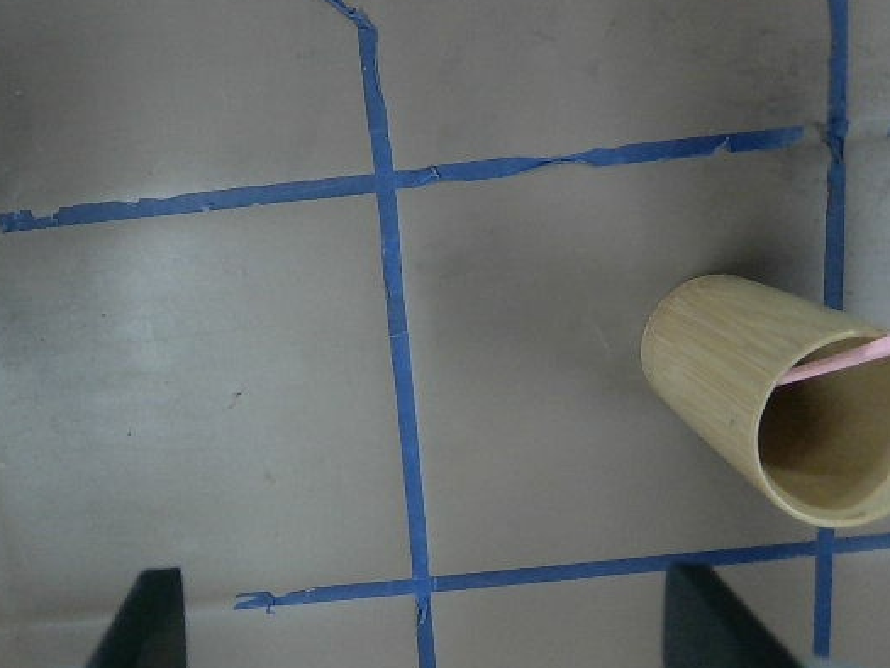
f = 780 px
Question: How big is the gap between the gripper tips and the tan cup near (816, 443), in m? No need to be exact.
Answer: 0.29 m

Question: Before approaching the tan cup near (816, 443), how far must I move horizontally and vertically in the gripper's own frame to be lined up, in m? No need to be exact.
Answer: 0.20 m to the right, then 0.03 m down

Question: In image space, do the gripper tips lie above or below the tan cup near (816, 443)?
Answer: below

